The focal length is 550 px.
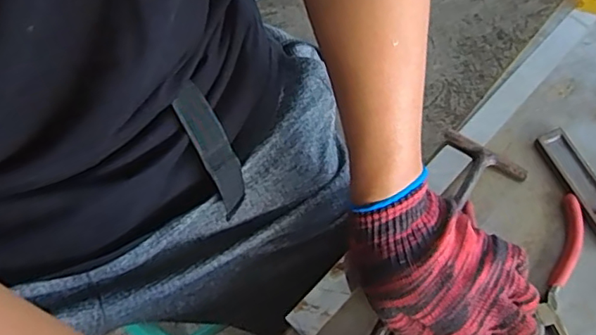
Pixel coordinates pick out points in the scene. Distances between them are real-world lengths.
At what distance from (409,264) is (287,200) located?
0.428 feet

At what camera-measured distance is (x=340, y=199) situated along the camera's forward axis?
48.2cm

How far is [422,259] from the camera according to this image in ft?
1.229

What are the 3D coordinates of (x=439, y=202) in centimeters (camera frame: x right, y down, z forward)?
(10.9, 2.6, 41.3)

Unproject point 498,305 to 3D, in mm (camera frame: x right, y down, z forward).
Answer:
(141, 96, 378)

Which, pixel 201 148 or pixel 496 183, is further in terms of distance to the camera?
pixel 496 183

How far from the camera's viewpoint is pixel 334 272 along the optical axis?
44.8 centimetres

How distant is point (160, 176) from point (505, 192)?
11.19 inches

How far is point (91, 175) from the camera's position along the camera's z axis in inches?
15.02

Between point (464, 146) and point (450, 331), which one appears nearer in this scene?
point (450, 331)

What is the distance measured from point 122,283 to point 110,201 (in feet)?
0.289

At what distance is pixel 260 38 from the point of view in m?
0.449

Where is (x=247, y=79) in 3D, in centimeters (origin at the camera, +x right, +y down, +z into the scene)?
(-3.8, -7.0, 43.5)

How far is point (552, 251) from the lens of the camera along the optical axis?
439 millimetres

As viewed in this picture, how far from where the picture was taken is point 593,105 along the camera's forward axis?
0.486 metres

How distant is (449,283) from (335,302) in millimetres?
100

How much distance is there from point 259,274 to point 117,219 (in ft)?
0.454

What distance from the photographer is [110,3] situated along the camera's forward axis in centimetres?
27.3

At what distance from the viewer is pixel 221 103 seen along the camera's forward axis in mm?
416

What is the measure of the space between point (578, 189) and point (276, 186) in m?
0.257
